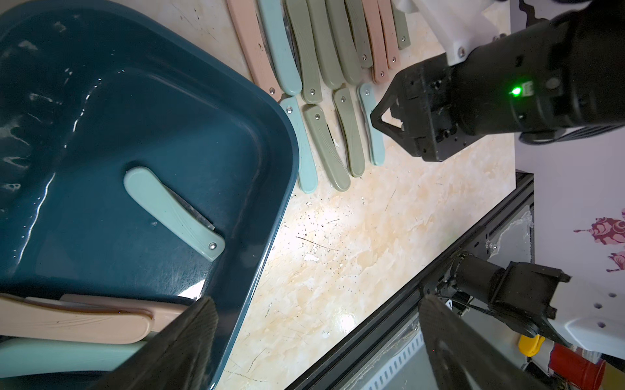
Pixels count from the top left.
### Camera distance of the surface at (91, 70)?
In camera coordinates, the surface at (91, 70) has a depth of 14.9 cm.

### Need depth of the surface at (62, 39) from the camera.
The distance between the lens and the surface at (62, 39) is 11.6 cm.

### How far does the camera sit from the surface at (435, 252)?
The photo places the surface at (435, 252) at a depth of 39.0 cm.

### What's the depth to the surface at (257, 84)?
Along the camera's viewing axis, the surface at (257, 84) is 20.4 cm out.

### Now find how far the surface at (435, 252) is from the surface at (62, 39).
The surface at (62, 39) and the surface at (435, 252) sit about 48.0 cm from each other.

